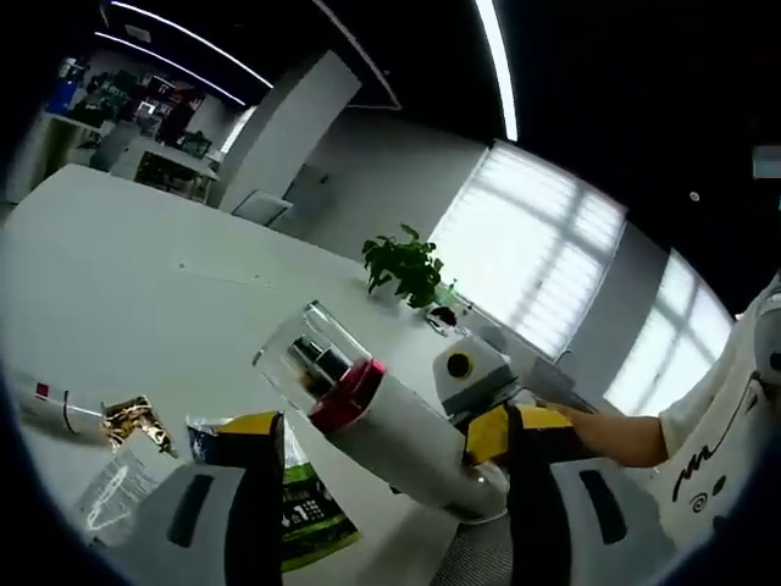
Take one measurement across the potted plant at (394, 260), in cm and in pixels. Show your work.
True span ≈ 35.1 cm
Edges: (363, 250), (439, 276)
Apparent span = √((439 - 363)² + (276 - 250)²) = 80 px
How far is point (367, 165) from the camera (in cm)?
298.3
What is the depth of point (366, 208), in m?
2.911
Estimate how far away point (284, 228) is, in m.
3.330
